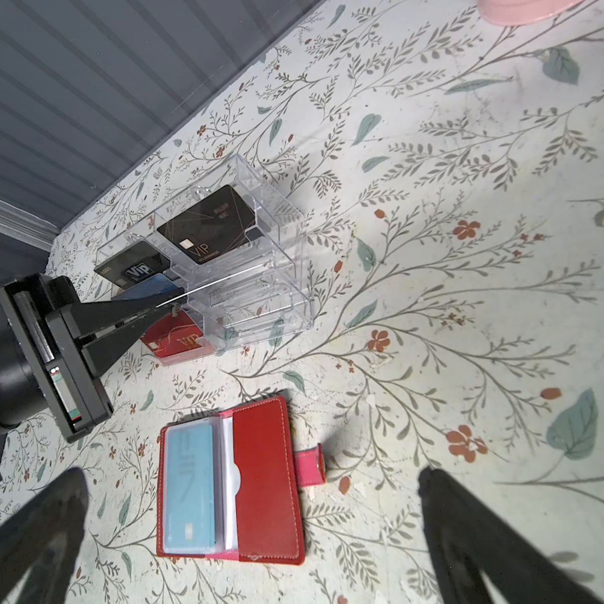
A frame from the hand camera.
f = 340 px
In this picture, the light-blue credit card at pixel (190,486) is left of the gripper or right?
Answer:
Confirmed: left.
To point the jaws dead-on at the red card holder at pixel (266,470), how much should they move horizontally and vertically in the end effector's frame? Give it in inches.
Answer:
To line the gripper up with the red card holder at pixel (266,470) in its own frame, it should move 0.4 inches right and 5.6 inches down.
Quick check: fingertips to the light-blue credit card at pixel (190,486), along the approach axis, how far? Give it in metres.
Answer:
The light-blue credit card at pixel (190,486): 0.131 metres.
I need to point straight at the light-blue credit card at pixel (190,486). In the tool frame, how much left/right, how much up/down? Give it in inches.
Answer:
It's 2.1 inches left and 7.2 inches down in the gripper's frame.
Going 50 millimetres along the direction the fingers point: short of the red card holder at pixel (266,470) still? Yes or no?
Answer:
yes
